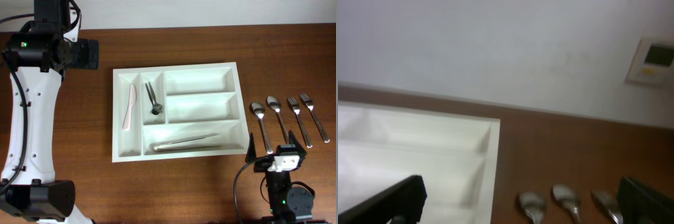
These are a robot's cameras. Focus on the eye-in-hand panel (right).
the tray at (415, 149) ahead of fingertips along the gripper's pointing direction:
19.2 cm
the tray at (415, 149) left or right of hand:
Left
